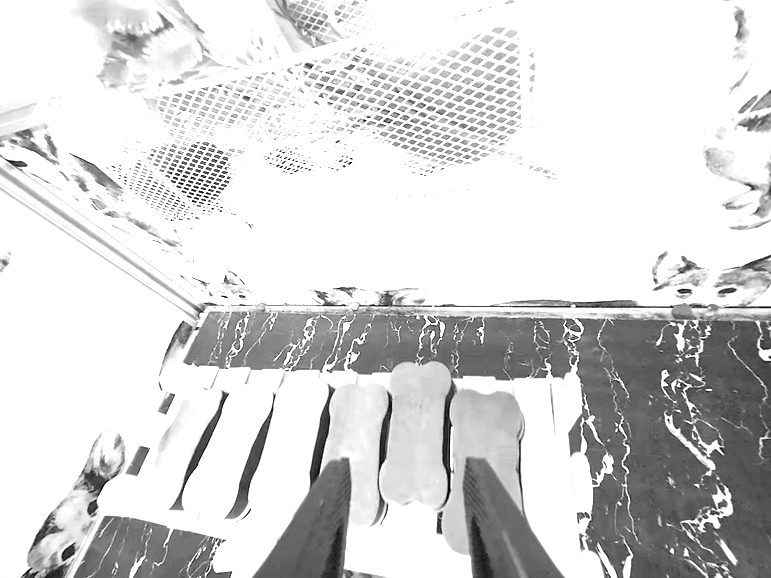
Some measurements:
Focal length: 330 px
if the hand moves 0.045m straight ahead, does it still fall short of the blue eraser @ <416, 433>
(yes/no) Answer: Yes.
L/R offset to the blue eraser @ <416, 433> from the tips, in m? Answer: 0.004m right, roughly.
